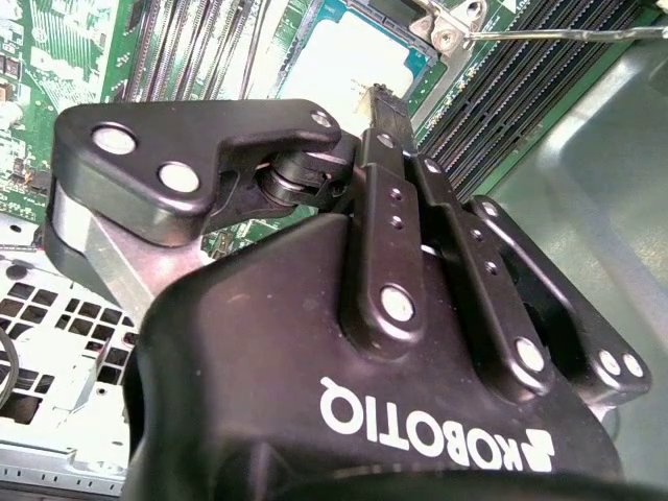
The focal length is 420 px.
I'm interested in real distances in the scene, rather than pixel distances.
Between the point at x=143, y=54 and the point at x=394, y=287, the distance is 14.6 centimetres.
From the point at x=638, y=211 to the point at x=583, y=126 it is 5.2 centimetres.
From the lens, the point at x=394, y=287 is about 6.5 centimetres away.
